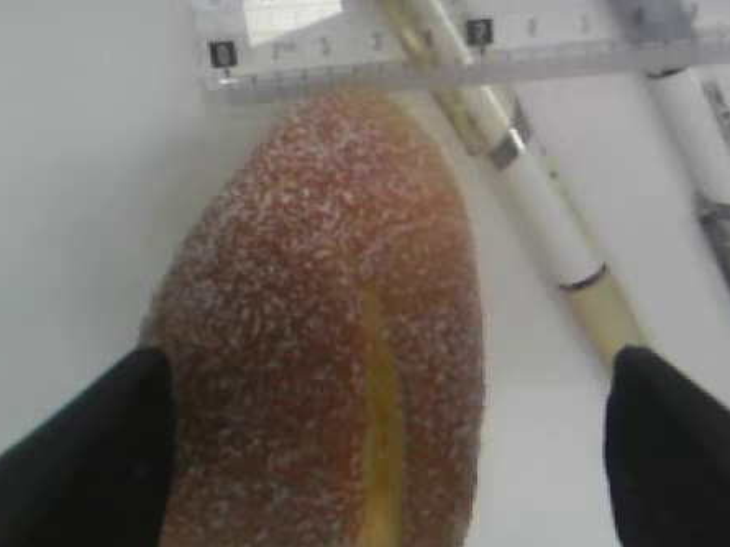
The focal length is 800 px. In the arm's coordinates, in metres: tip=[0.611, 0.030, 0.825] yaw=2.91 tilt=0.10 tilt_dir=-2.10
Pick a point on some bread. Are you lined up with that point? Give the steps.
Bread: at (328, 372)
Spot straight below the gripper: (392, 408)
Error right in the image ≈ -0.009 m
Error up in the image ≈ 0.009 m
Image right, in the arm's axes = (cos(yaw), sin(yaw)) = (cos(2.91), sin(2.91)) = (-0.973, 0.230)
Image up, in the arm's axes = (-sin(yaw), cos(yaw)) = (-0.230, -0.973)
Move = error right · image right + error up · image up = -0.009 · (-0.973, 0.230) + 0.009 · (-0.230, -0.973) = (0.007, -0.011) m
Goal = tip + move = (0.611, 0.030) + (0.007, -0.011) = (0.618, 0.019) m
Distance to move = √(0.007² + (-0.011)²) = 0.013 m
Lined up (within 0.02 m)? 0.013 < 0.02, so yes
